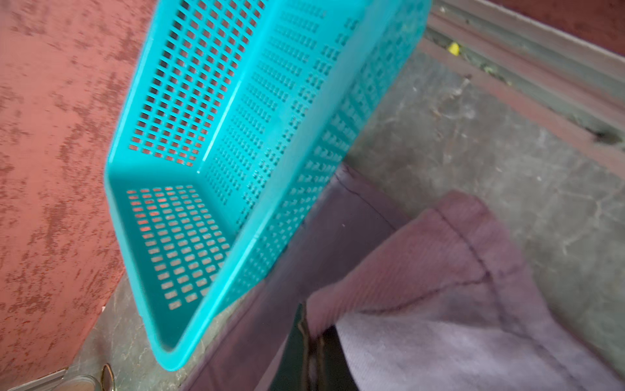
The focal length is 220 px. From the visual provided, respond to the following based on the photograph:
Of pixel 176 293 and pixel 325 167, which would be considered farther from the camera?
pixel 176 293

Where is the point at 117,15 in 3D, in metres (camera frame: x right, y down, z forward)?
(-0.203, -0.173, 0.232)

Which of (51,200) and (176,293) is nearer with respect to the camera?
(176,293)

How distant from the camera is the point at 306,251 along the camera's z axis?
0.745 ft

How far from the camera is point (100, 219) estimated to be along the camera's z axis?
1.265 feet

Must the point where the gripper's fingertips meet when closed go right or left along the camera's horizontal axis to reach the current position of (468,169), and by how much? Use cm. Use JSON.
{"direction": "right", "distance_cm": 11.6}

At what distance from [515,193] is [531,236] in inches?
1.03

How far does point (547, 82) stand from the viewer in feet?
0.52

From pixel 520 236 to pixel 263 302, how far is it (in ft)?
0.78

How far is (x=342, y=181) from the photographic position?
0.21 m

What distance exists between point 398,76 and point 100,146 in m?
0.39

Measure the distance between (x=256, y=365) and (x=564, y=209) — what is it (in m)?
0.30

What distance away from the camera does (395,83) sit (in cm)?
19.3

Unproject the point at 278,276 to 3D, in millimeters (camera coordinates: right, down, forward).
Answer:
(-34, 89, 244)

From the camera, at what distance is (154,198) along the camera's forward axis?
281 millimetres

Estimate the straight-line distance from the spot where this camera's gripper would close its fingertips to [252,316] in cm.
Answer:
19.8

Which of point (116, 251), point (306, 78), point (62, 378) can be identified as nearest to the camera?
point (306, 78)

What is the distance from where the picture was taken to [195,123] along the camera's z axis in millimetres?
303

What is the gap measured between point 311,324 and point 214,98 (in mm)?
302

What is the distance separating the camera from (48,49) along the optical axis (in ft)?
0.72

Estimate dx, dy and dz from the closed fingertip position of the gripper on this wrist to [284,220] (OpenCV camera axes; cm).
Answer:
(-1.8, -2.8, 8.3)

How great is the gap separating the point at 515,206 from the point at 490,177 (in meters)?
0.02

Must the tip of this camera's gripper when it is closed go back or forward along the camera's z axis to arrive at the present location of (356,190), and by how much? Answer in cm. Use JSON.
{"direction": "forward", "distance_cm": 10.8}

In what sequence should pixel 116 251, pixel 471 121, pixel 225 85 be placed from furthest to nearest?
pixel 116 251 > pixel 225 85 > pixel 471 121

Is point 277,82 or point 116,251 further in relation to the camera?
point 116,251

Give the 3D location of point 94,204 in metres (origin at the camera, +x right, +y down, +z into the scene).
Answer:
(-0.351, 0.022, 0.359)

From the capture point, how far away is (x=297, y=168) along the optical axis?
0.11 m
